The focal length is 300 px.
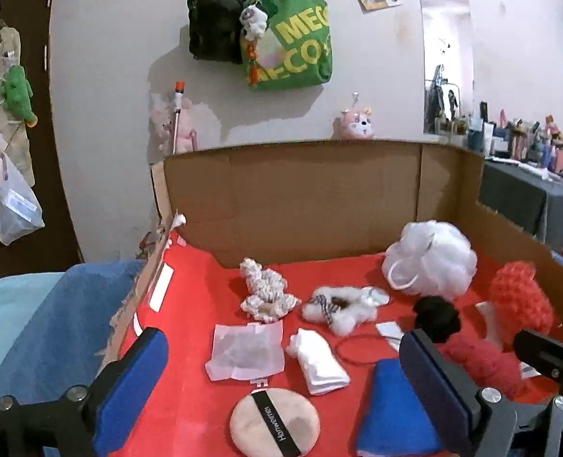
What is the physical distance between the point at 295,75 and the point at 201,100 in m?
0.397

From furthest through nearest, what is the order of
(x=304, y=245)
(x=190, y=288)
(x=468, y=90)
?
(x=468, y=90), (x=304, y=245), (x=190, y=288)

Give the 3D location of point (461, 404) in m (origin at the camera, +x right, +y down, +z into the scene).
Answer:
(0.049, 0.046, 0.058)

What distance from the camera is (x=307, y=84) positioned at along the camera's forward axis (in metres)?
1.007

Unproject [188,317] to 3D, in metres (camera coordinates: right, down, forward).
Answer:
(-0.077, 0.072, 0.227)

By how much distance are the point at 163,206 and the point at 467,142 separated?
4.181ft

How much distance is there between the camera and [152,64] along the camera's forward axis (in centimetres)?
101.2

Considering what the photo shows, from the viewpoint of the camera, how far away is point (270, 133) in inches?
45.87

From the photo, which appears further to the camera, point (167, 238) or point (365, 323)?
point (167, 238)

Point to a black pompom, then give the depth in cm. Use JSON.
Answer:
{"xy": [438, 317], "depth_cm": 20.3}

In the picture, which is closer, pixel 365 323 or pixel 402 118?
pixel 365 323

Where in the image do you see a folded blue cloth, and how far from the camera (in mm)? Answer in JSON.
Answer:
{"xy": [395, 415], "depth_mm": 140}

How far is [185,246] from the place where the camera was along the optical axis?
1.004 ft

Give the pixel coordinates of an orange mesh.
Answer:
[522, 302]

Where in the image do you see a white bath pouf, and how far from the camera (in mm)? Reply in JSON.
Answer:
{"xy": [431, 259], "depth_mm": 245}

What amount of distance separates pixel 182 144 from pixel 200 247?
2.880ft

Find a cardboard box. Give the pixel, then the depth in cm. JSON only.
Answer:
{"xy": [299, 192], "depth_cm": 30.8}

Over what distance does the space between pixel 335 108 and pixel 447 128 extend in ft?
1.785

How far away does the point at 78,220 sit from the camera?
1264mm

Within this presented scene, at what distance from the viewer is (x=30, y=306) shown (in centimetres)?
27.2

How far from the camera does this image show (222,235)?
0.316m

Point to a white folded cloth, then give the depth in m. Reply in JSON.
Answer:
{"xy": [319, 362], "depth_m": 0.179}

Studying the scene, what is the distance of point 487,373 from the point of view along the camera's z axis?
0.142m
